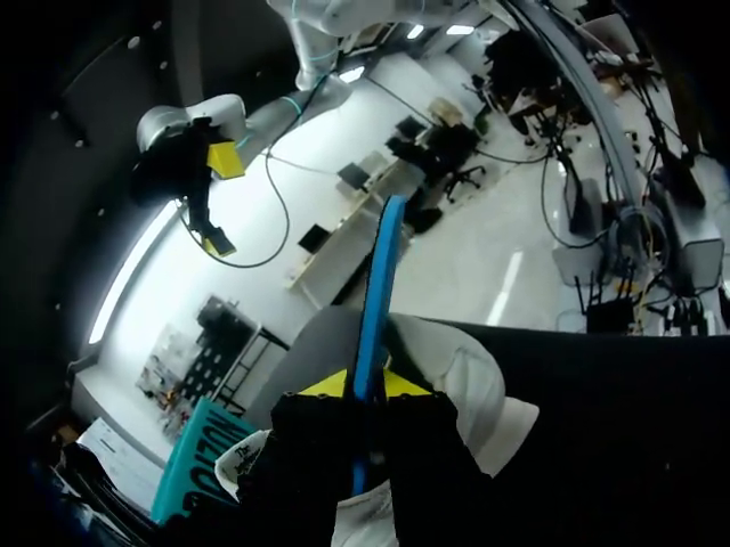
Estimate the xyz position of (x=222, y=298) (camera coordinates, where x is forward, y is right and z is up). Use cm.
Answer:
(249.4, -169.2, -21.6)

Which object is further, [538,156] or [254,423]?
[538,156]

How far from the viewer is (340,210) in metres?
3.153

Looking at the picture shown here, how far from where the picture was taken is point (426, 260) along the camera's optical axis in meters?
2.226

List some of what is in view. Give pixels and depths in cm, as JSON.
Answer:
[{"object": "insole", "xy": [382, 275], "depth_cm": 8.7}]

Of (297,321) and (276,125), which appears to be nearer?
(276,125)

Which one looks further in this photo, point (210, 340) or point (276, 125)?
point (210, 340)

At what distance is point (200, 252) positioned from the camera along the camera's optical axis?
2418mm

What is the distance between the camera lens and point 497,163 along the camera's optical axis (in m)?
2.339

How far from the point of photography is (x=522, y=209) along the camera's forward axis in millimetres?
1491

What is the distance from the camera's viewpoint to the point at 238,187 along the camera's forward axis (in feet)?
8.738

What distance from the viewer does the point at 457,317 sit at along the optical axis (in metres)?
1.381

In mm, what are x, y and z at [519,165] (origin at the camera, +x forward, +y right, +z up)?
(1904, 1577, 1171)

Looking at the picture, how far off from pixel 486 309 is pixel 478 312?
5.3cm

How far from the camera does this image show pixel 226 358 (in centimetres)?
217.1

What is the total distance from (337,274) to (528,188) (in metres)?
2.418

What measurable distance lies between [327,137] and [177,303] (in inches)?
122.49

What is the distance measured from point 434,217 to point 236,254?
2.375m
